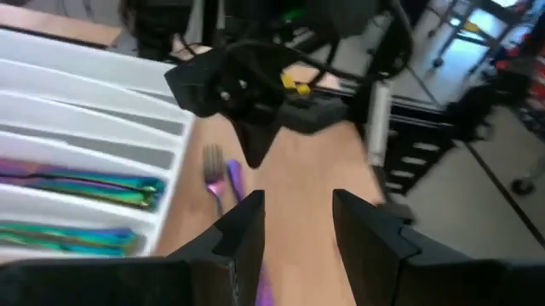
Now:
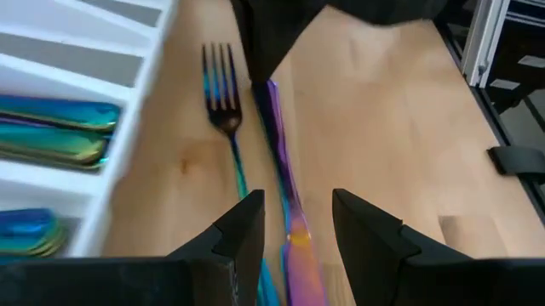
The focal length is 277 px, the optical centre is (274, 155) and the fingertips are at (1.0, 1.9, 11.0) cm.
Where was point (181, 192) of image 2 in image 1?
[189, 225]
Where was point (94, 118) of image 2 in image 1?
[147, 185]
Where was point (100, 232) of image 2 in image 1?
[155, 242]
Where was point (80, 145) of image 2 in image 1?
[142, 198]
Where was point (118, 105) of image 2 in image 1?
[162, 179]
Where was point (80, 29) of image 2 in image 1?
[137, 136]
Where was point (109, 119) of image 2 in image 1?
[157, 186]
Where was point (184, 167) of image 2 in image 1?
[191, 212]
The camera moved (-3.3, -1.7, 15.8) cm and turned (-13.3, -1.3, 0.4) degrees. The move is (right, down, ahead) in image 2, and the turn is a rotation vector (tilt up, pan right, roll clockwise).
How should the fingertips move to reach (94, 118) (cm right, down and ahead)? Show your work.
Same point in image 1: (147, 185)
Lens distortion: small
With the camera's turn undone = (147, 185) rotated by (13.3, 1.3, -0.4) degrees = (154, 121)
Shift in x = 154 - 94 = 60 px
Pixels from centre = 154 - 274 = -120 px
Depth = (focal length · move right - pixels from centre · move ahead) / shift = (277 · (-3.3) - (-120) · 15.8) / 60 = (-914.1 - (-1896)) / 60 = 981.9 / 60 = 16.4 cm
Right of the camera = (x - centre x) · depth / focal length = (94 - 274) · 16.4 / 277 = -10.7 cm
Down from the camera = (y - centre y) · depth / focal length = (118 - 155) · 16.4 / 277 = -2.2 cm
Offset = (right, down, depth) - fingertips = (-10.7, -2.2, 16.4) - (1.0, 1.9, 11.0) = (-11.7, -4.1, 5.4) cm
Between the fingers? no
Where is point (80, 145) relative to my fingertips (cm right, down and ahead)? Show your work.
Same point in image 1: (142, 198)
Lens distortion: small
With the camera's turn undone = (142, 198) rotated by (13.3, 1.3, -0.4) degrees = (151, 134)
Shift in x = 151 - 80 = 71 px
Pixels from centre = 151 - 274 = -123 px
Depth = (focal length · move right - pixels from centre · move ahead) / shift = (277 · (-3.3) - (-123) · 15.8) / 71 = (-914.1 - (-1943.4)) / 71 = 1029.3 / 71 = 14.5 cm
Right of the camera = (x - centre x) · depth / focal length = (80 - 274) · 14.5 / 277 = -10.2 cm
Down from the camera = (y - centre y) · depth / focal length = (145 - 155) · 14.5 / 277 = -0.5 cm
Offset = (right, down, depth) - fingertips = (-10.2, -0.5, 14.5) - (1.0, 1.9, 11.0) = (-11.2, -2.4, 3.5) cm
Between the fingers? no
